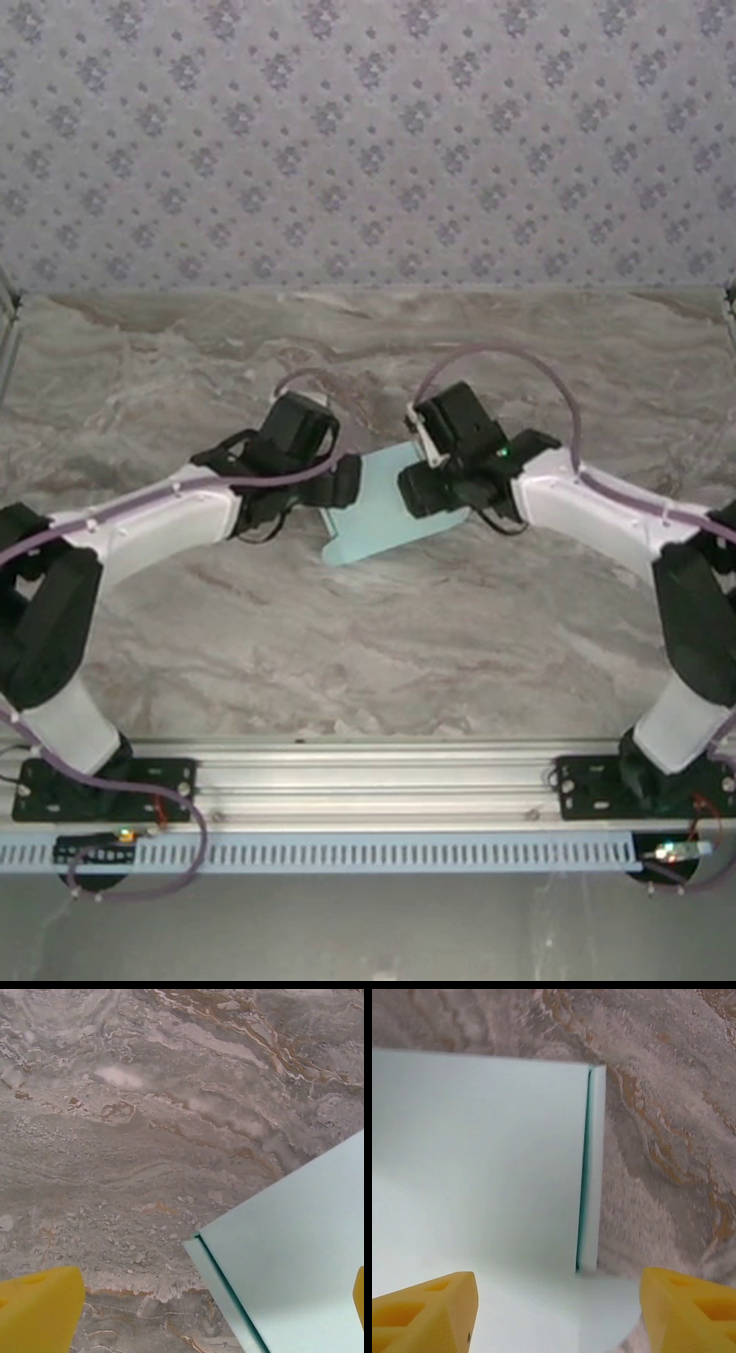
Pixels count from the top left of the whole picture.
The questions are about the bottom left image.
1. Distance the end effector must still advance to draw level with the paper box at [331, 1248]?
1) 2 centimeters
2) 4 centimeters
2
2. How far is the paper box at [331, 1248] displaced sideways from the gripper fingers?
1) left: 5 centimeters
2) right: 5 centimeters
2
